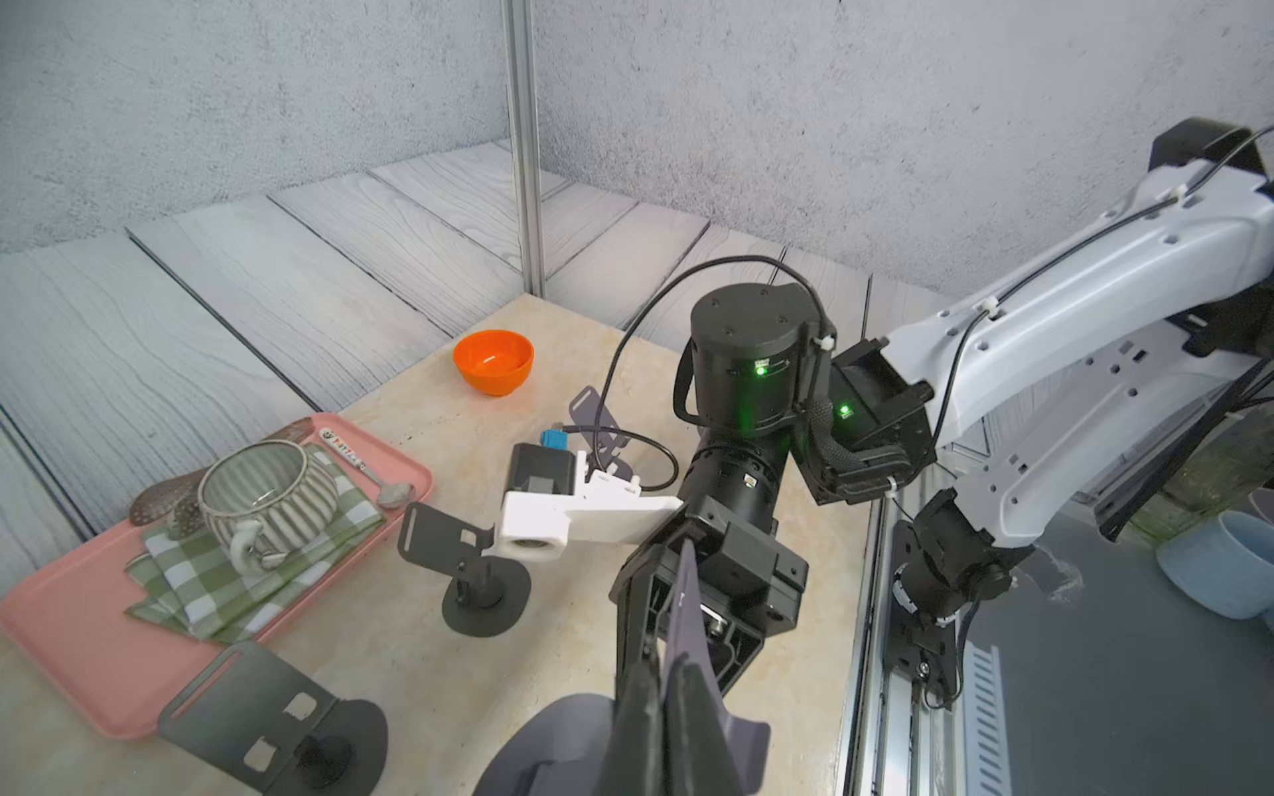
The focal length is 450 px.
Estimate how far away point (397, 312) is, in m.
0.66
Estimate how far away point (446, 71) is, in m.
0.59
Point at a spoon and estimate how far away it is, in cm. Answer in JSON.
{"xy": [395, 490], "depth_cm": 50.9}
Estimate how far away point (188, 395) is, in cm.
47.3
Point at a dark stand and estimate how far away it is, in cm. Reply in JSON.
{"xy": [484, 601], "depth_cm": 44.7}
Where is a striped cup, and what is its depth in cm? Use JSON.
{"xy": [267, 493], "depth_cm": 43.9}
